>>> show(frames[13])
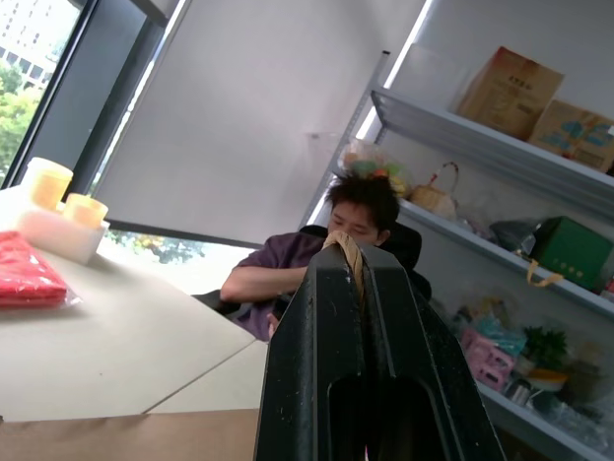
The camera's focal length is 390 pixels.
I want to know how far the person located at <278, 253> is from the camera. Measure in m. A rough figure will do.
1.11 meters

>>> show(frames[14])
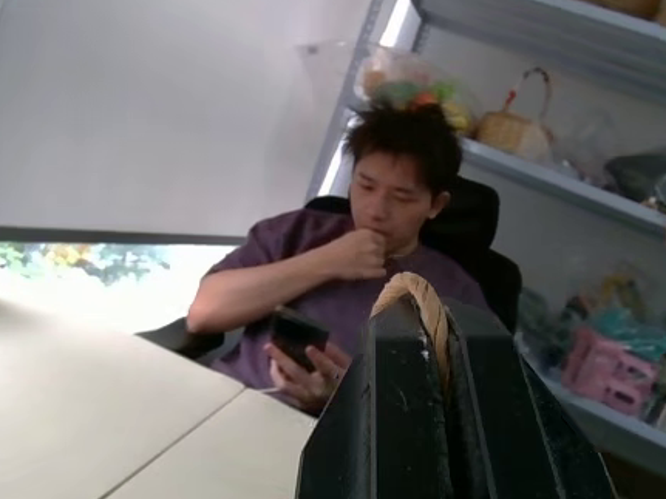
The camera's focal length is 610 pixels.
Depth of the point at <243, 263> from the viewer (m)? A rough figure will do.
1.09 meters

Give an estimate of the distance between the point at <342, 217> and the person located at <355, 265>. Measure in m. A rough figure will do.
0.13 meters

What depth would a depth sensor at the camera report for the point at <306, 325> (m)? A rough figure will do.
0.86 meters

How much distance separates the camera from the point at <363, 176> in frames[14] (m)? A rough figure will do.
1.04 meters

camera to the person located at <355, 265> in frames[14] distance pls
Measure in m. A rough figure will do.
1.03 meters

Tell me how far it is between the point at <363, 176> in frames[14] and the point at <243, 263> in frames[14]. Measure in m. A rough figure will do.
0.26 meters

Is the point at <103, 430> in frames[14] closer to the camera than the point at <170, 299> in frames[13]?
yep

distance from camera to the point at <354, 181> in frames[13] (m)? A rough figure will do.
1.08 meters

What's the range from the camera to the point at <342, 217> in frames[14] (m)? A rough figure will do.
1.13 meters

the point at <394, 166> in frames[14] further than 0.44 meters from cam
yep

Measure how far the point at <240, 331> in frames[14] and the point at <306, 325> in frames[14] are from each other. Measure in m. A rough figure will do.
0.26 meters

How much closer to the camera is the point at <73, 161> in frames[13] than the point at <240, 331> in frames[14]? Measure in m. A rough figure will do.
0.16 meters

